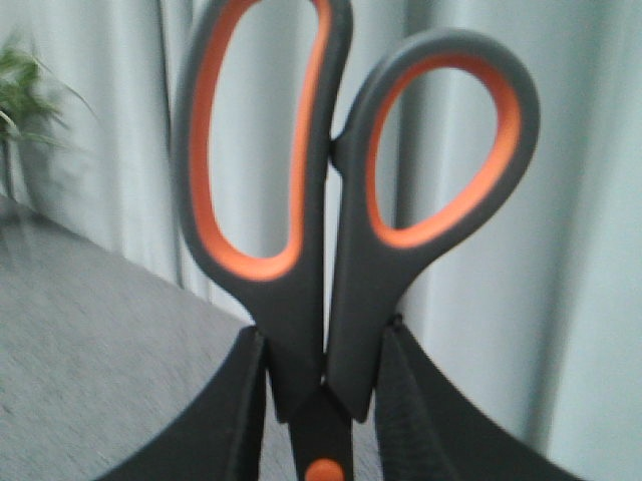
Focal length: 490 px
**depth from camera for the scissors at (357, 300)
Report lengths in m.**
~0.105 metres.

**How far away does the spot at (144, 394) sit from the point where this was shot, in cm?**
~48.9 centimetres.

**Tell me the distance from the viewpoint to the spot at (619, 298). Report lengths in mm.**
~311 millimetres.

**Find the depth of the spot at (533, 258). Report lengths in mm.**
~343 millimetres.

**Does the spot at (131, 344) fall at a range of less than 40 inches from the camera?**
Yep.

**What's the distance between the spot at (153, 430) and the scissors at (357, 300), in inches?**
~16.0 inches.

